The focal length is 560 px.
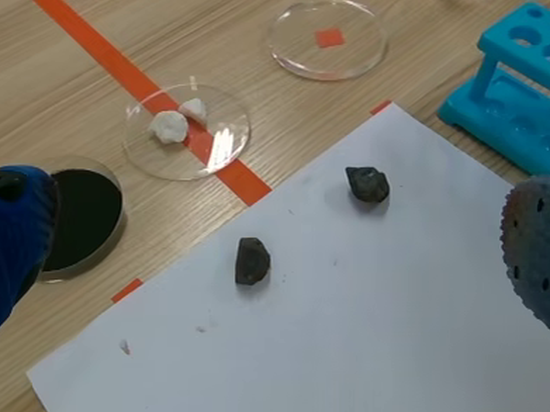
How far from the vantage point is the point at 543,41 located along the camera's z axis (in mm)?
350

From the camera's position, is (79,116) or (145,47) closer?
(79,116)

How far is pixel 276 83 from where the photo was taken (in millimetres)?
429

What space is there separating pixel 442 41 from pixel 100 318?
1.114 feet

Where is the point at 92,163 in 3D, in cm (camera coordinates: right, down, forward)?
(-13.0, -3.0, 38.2)

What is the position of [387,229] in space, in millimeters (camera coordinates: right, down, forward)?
(70, 15, 357)

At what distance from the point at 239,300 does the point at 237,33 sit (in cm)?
24.2

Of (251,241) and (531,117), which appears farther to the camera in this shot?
(531,117)

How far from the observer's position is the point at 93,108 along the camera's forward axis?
41.2cm

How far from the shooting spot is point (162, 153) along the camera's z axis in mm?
386

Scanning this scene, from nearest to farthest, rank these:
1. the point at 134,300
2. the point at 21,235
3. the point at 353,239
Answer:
the point at 21,235, the point at 134,300, the point at 353,239

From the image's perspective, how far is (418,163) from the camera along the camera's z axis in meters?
0.387

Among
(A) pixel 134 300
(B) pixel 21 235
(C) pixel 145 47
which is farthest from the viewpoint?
(C) pixel 145 47

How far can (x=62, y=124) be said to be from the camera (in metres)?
0.403

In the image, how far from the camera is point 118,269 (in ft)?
1.110

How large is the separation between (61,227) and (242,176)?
125mm

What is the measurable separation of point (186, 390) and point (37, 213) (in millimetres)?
219

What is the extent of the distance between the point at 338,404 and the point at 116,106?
0.870 feet

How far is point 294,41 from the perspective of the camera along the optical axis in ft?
1.493

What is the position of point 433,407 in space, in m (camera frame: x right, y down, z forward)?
(0.082, 0.104, 0.299)

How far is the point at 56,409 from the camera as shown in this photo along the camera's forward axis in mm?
291

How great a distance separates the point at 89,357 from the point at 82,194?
112mm

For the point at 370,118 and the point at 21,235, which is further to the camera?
the point at 370,118
